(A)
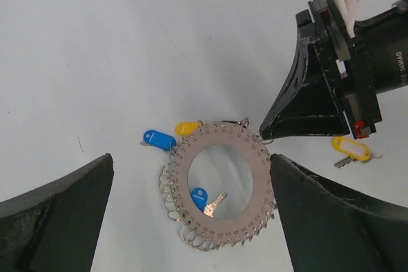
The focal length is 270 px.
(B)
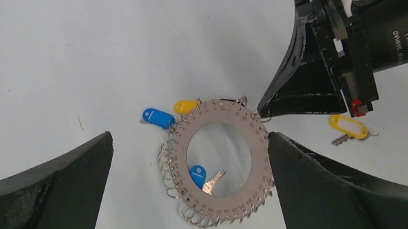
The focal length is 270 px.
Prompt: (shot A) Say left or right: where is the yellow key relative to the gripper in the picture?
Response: right

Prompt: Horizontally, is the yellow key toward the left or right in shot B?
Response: right

